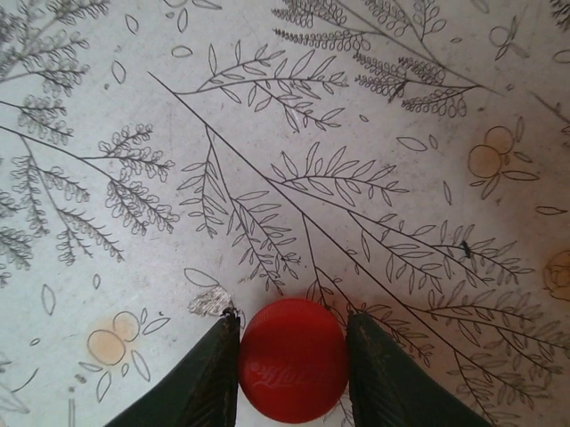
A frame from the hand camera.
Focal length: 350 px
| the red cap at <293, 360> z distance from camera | 8cm |
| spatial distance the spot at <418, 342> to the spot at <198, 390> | 7cm |
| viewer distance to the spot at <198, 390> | 6cm |
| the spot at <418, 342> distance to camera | 11cm |
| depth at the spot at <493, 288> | 10cm |
